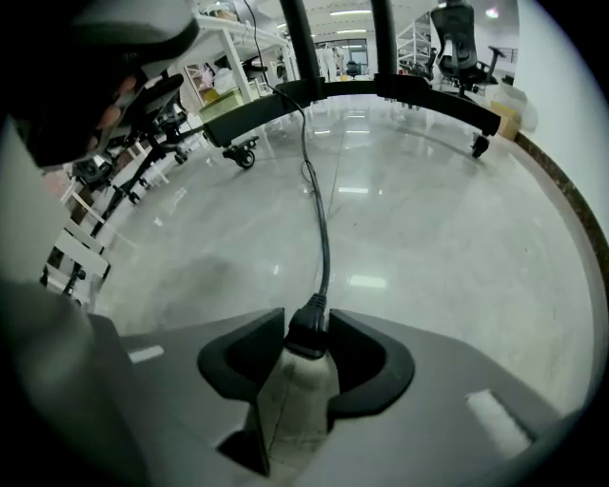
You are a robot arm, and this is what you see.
* **depth order the spot at pixel (233, 207) vs the plug located at (306, 338) - farther:** The spot at pixel (233, 207).
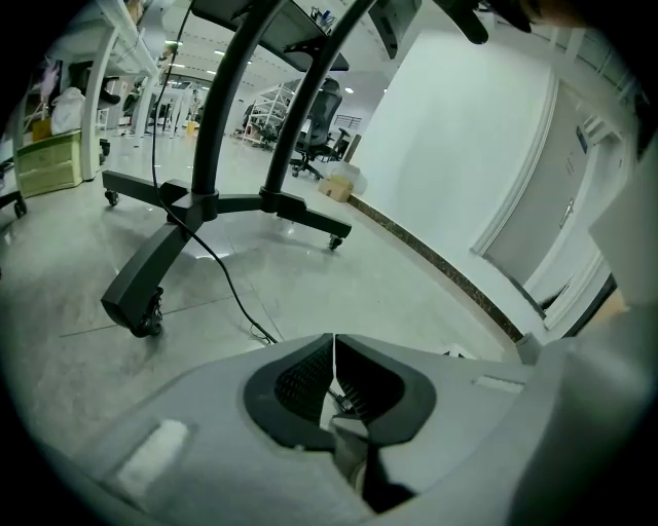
* **depth order the white wall located at (463, 155) vs the spot at pixel (369, 313) - farther:** The white wall located at (463, 155).
